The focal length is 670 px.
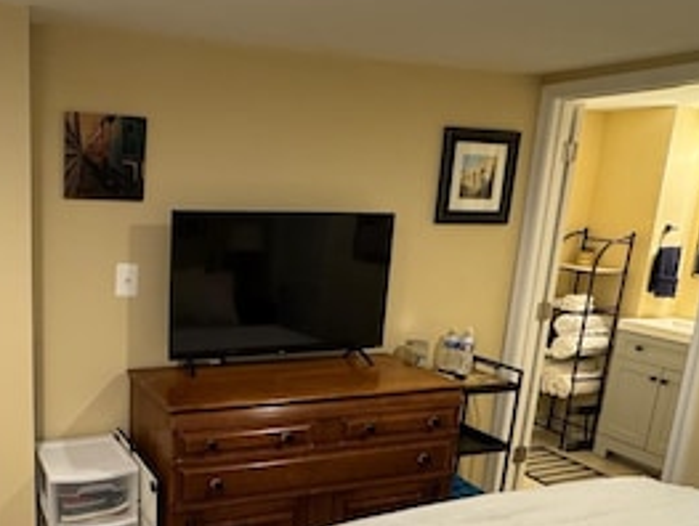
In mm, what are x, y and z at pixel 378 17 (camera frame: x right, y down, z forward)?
(45, -770, 2382)

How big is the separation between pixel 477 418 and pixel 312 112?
6.05 feet

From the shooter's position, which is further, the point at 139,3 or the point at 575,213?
the point at 575,213

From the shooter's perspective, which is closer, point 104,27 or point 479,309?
point 104,27

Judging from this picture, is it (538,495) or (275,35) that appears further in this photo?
(275,35)

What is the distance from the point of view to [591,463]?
15.3 ft

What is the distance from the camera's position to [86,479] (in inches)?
84.8

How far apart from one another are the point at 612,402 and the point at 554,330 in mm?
570

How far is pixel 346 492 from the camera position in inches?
102

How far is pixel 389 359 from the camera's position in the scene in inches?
126

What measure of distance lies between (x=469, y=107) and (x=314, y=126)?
791mm

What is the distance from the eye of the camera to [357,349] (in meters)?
2.99

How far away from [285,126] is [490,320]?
147 cm

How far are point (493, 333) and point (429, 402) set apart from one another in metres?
1.02

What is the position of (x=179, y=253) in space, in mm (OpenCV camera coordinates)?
(-657, -33, 2494)

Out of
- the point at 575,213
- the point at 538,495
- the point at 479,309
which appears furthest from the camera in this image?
the point at 575,213

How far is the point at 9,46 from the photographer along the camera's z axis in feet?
6.58

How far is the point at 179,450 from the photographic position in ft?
7.15

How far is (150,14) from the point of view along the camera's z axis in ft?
7.36

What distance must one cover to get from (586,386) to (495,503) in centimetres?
300

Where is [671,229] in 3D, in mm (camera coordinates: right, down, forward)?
(1854, -149, 4960)

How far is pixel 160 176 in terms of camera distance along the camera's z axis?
2588 millimetres

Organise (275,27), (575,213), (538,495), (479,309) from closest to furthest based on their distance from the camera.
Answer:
1. (538,495)
2. (275,27)
3. (479,309)
4. (575,213)
